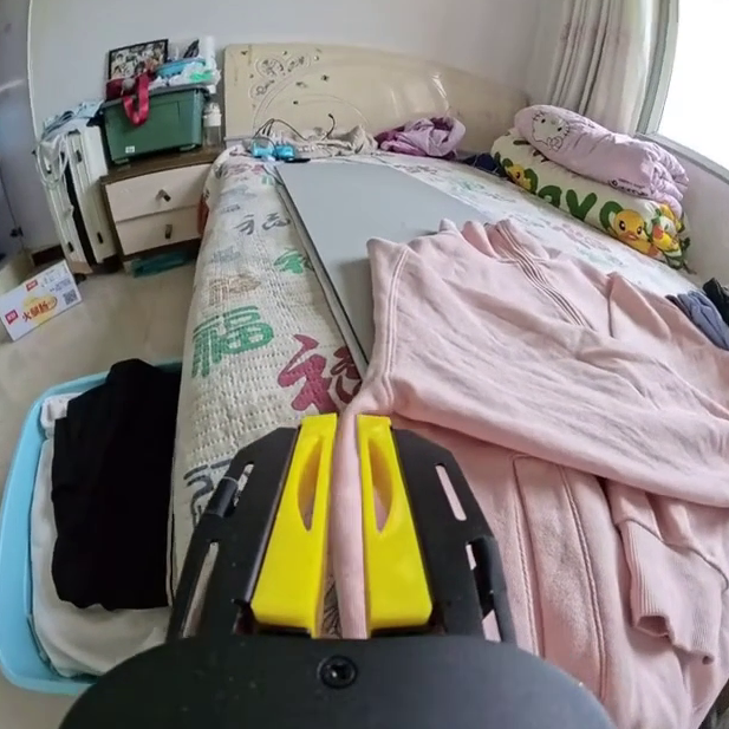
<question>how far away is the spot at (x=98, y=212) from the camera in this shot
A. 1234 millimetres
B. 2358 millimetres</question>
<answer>A. 1234 millimetres</answer>
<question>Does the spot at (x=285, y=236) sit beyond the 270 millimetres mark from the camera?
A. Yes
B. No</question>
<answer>A. Yes</answer>
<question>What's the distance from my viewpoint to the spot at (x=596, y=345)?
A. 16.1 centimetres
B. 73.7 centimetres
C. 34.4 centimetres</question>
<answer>C. 34.4 centimetres</answer>
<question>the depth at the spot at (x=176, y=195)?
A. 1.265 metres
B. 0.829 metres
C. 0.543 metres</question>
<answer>A. 1.265 metres</answer>
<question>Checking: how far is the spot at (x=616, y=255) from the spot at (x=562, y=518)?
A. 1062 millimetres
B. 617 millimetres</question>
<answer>A. 1062 millimetres</answer>
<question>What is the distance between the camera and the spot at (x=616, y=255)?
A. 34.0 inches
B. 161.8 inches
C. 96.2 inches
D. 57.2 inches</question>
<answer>A. 34.0 inches</answer>
